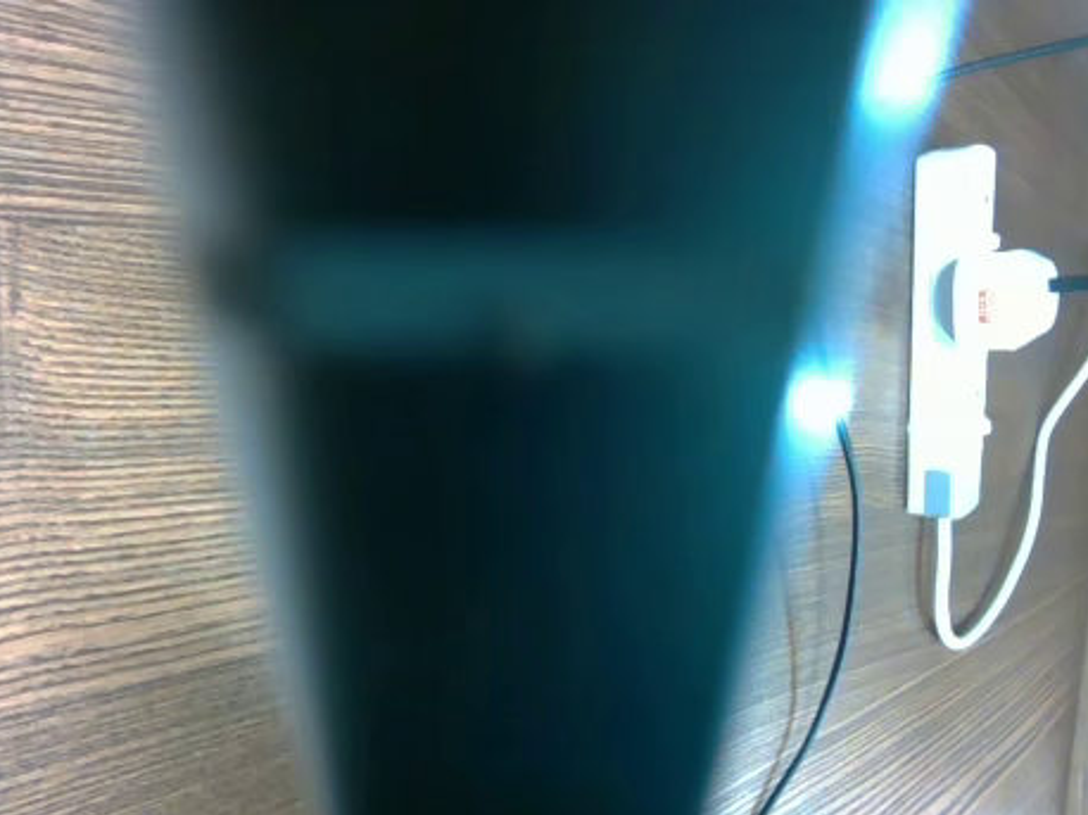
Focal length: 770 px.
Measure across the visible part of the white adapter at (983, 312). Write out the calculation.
True size ≈ 20.0 cm
Endpoints: (978, 501), (988, 147)
Size in pixels = √((988 - 978)² + (501 - 147)²) = 354 px
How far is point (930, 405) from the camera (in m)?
0.43
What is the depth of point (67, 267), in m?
0.16
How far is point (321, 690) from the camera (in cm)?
20.9
